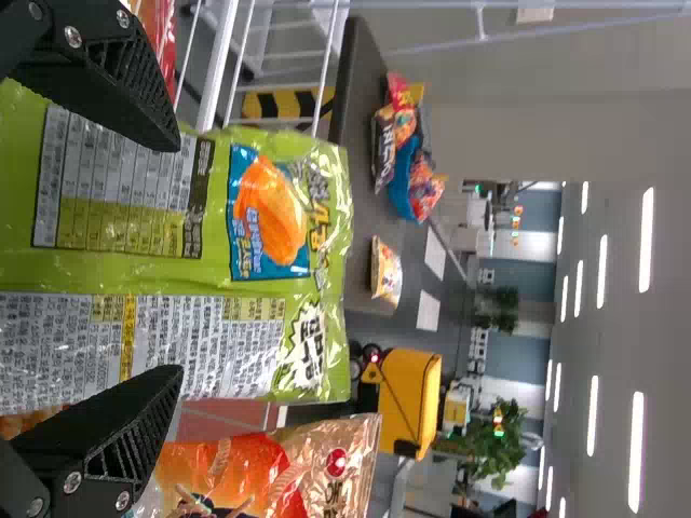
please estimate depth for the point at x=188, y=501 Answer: Roughly 0.200m
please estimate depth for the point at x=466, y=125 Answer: Roughly 1.683m
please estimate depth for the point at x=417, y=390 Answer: Roughly 3.092m
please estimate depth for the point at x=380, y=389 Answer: Roughly 3.193m
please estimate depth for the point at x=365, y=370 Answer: Roughly 3.244m
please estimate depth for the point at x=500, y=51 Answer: Roughly 1.503m
